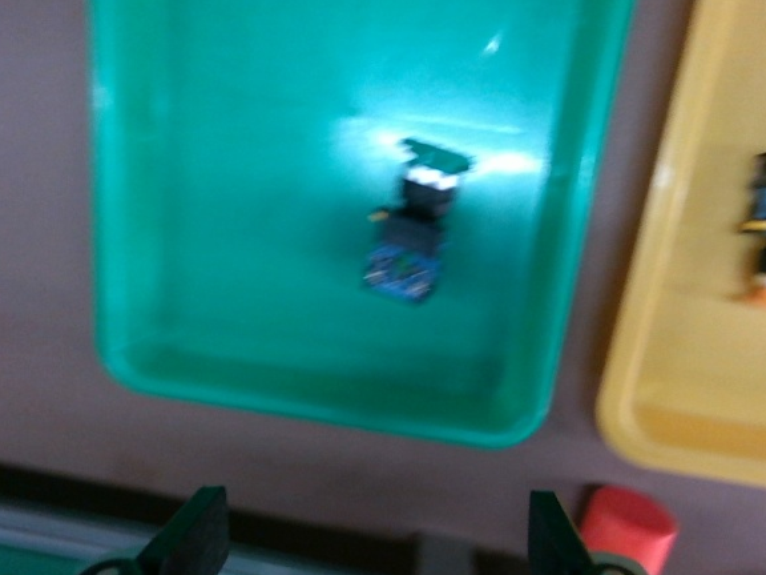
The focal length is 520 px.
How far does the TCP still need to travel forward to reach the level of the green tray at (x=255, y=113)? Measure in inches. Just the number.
5.1
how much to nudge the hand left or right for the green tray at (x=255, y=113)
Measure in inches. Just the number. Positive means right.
-2.9
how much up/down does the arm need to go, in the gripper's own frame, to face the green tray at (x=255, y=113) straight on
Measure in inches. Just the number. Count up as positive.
+6.1
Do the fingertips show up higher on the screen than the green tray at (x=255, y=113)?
no
